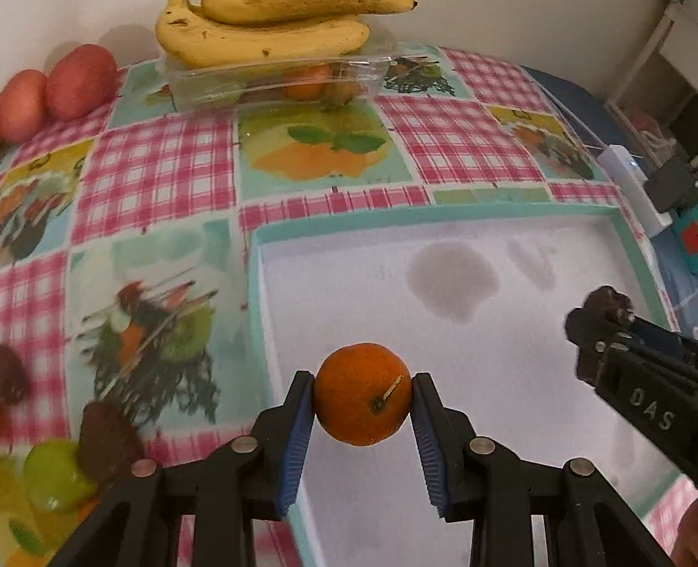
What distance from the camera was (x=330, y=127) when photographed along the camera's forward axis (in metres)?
0.240

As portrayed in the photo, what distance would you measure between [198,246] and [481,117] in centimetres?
27.9

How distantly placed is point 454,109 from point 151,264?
290 millimetres

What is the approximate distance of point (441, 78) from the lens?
0.311 meters

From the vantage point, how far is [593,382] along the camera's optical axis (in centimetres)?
14.1

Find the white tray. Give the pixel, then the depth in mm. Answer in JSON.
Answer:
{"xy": [518, 261], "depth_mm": 211}

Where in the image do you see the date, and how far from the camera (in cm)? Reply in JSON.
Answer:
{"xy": [607, 303], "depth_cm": 14.4}

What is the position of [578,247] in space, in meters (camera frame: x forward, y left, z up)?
(0.228, -0.183, 0.030)

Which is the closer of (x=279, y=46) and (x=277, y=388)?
(x=277, y=388)

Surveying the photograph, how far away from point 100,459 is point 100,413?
0.023 metres

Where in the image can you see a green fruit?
(54, 475)

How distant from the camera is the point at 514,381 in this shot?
0.575 feet

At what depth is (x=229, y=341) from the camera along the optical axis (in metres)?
0.168

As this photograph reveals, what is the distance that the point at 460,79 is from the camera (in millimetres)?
318

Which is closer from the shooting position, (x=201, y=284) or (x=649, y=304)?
(x=201, y=284)

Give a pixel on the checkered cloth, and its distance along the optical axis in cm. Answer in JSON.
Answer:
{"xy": [159, 166], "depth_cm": 20.2}

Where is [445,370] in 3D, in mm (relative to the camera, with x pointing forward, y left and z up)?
(173, -51, -46)

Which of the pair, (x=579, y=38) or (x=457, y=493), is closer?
(x=457, y=493)

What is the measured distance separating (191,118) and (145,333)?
17.8 centimetres

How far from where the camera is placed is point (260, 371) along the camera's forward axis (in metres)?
0.139

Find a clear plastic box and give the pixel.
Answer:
(275, 78)

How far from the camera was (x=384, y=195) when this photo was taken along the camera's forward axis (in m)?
0.213
